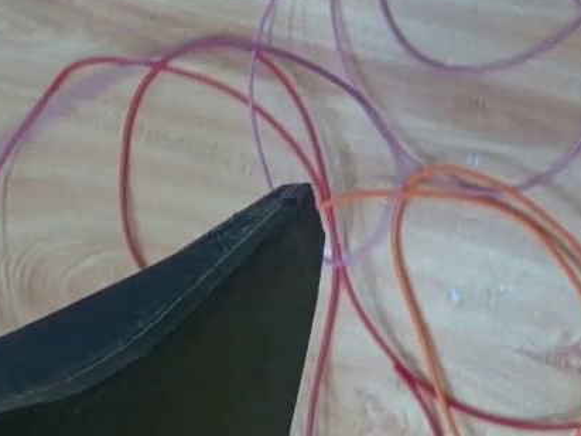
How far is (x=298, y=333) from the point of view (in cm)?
14.1

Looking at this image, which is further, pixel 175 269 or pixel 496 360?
pixel 496 360

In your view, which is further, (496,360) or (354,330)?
(354,330)

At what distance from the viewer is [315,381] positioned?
29.3 centimetres

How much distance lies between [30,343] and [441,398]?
193 millimetres

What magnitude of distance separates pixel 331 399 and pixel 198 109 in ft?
0.319

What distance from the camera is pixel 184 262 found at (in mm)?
116

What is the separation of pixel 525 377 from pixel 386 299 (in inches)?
1.81

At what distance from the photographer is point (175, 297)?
0.105 meters

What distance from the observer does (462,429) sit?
271mm

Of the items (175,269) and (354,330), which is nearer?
(175,269)

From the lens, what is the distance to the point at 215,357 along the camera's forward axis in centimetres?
10.7

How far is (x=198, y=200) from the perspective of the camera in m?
0.297

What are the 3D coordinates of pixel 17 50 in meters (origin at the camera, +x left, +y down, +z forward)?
(0.085, -0.055, 0.317)

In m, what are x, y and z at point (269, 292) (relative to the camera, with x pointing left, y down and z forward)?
(0.002, 0.009, 0.125)

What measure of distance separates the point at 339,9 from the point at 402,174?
4.9 centimetres

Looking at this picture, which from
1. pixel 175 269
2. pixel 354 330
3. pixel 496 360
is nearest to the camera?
pixel 175 269

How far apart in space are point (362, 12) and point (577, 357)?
4.38 inches

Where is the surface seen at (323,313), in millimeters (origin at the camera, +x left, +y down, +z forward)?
(-11, 28, 285)

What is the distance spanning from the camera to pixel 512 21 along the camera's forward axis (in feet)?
0.741

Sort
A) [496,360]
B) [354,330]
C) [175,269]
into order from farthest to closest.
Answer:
[354,330]
[496,360]
[175,269]

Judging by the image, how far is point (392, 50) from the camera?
24.6 centimetres

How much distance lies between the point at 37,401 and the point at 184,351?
0.025 metres
